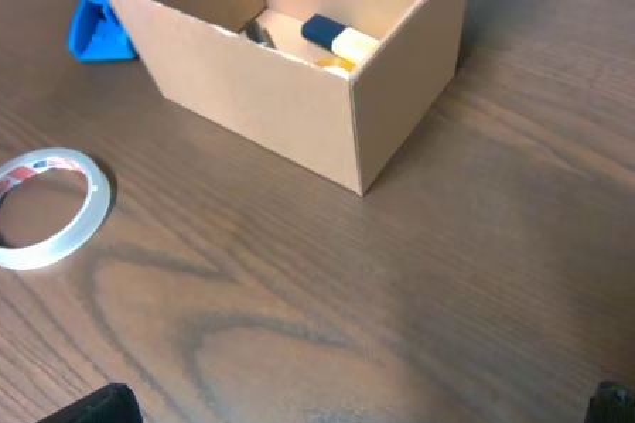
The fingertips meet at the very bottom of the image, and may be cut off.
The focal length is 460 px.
Input: in gripper frame, up/down to the box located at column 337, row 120 (metres)? Answer in a sentence.
Output: Shift 0.032 m up to line up.
Input: Is the tape roll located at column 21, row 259 at a distance of less than 0.8 m from the tips of the gripper fingers? Reply YES or NO.
Output: YES
Input: Please report the left/right offset of the box from the gripper. Report lengths in metres. Tell me briefly.
Output: 0.014 m to the left, roughly.
Input: How far forward must the end effector still travel before its fingertips draw level with the box (metres)? Tell me briefly.
Output: 0.191 m or so.
